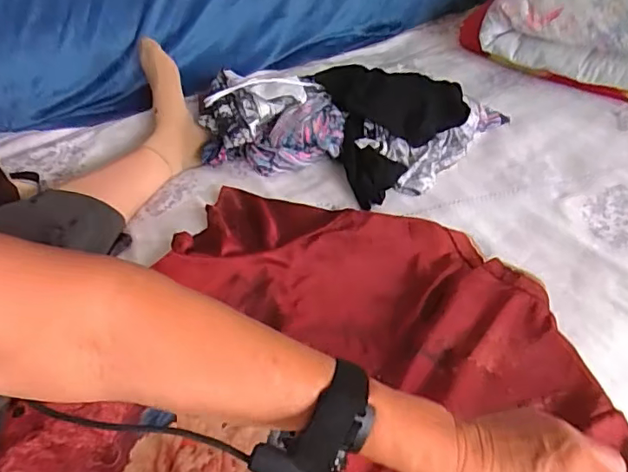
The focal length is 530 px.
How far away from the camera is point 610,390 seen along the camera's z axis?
1.730ft

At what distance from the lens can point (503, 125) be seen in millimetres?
884

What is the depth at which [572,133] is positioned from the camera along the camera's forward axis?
849mm

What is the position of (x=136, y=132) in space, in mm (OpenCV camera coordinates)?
(-296, -173, 891)

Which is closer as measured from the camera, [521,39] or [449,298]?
[449,298]

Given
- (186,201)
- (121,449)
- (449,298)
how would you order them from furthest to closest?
1. (186,201)
2. (449,298)
3. (121,449)

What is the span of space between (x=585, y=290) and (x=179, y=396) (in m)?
0.495

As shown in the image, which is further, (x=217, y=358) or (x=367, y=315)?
(x=367, y=315)

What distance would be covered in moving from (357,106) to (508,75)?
0.352m

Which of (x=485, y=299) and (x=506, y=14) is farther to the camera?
(x=506, y=14)

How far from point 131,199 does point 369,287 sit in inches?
14.31

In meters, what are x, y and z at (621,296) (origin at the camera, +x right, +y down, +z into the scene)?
(0.344, 0.067, 0.597)

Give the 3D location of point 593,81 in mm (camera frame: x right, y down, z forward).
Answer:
(474, -262, 904)

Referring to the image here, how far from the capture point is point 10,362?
0.266 metres

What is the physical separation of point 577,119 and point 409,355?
1.873 ft

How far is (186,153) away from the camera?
848mm

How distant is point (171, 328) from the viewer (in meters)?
0.301

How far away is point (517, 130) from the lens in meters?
0.875

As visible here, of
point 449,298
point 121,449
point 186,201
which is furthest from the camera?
point 186,201

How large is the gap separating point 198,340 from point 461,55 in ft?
3.141

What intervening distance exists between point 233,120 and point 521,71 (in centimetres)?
54.6

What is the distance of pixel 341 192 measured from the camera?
76.8cm

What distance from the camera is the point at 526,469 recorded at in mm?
321
